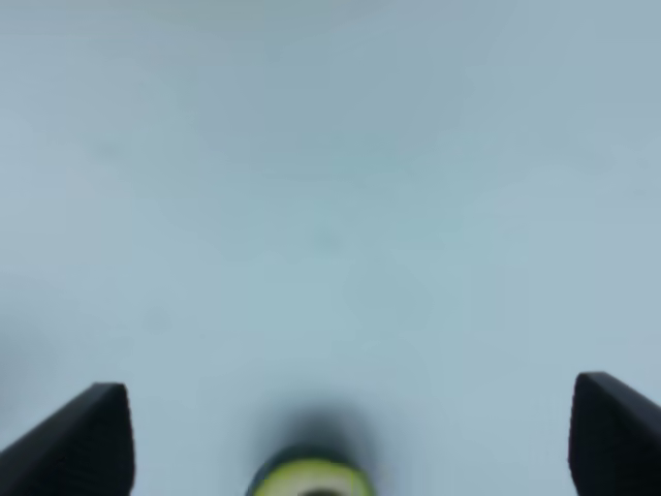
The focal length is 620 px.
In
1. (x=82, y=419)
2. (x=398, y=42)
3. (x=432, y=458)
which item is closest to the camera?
(x=82, y=419)

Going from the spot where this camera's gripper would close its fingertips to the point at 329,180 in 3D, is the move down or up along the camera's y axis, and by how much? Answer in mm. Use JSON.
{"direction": "up", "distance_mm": 65}

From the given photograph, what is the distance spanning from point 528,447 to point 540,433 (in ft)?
0.034

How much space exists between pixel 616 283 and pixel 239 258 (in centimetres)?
18.6

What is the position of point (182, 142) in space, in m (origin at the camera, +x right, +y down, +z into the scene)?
(-0.068, -0.051, 0.291)

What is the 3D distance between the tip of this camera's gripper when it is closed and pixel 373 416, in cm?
21.9

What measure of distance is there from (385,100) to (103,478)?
218 millimetres

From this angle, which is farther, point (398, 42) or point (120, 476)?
point (398, 42)

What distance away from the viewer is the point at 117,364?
1.062ft

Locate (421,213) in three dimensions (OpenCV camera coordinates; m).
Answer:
(0.045, -0.019, 0.299)

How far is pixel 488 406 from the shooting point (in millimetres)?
328

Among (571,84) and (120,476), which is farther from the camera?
(571,84)

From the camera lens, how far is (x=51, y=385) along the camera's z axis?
0.326 metres

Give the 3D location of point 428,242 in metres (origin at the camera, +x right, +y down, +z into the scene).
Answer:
(0.049, -0.005, 0.303)

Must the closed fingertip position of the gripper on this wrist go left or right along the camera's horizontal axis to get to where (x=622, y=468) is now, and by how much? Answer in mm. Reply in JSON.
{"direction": "right", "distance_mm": 42}

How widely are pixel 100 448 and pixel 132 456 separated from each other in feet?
0.057

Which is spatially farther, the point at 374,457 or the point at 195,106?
the point at 374,457

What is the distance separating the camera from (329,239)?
304 mm

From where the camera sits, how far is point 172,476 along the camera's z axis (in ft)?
1.119

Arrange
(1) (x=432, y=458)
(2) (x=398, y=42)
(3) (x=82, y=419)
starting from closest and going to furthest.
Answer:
(3) (x=82, y=419), (2) (x=398, y=42), (1) (x=432, y=458)

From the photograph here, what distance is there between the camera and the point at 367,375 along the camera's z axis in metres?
0.324

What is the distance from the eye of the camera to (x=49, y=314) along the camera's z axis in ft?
1.039

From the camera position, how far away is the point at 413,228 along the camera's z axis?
302mm

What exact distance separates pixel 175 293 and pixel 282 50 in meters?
0.129

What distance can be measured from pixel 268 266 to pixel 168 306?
5.5 cm

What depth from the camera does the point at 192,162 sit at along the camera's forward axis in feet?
0.965

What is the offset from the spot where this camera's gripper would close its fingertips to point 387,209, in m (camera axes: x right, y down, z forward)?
(0.024, -0.051, 0.179)
